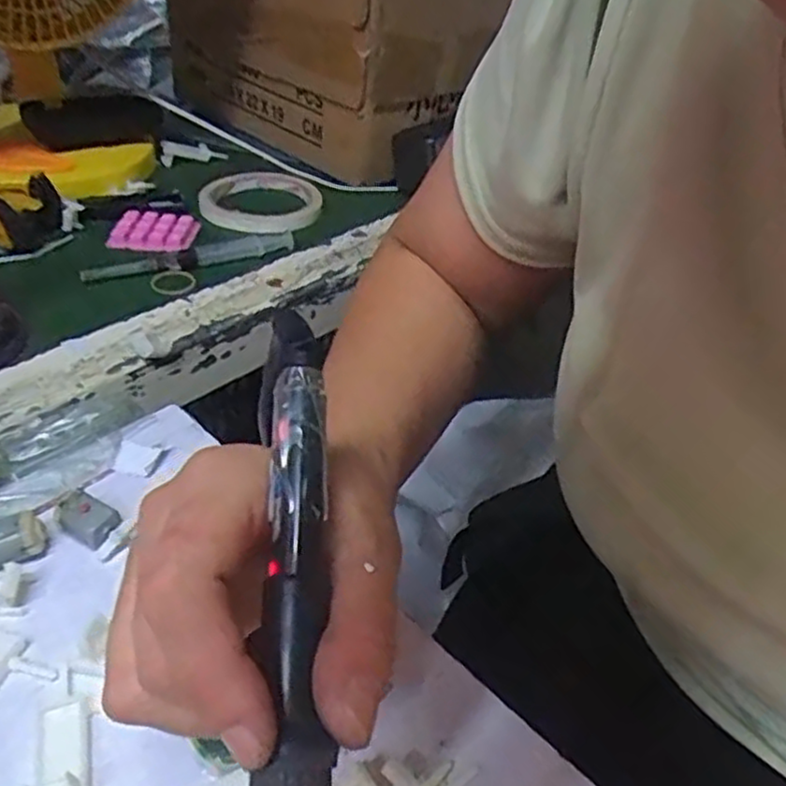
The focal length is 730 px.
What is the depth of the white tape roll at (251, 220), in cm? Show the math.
Opposite edges: (198, 203), (322, 203)
True size ≈ 10.4 cm
Size in the image = 322 − 198 = 124 px
Depth = focal length × true size / size in the image = 730 × 10.4 / 124 = 61.2 cm
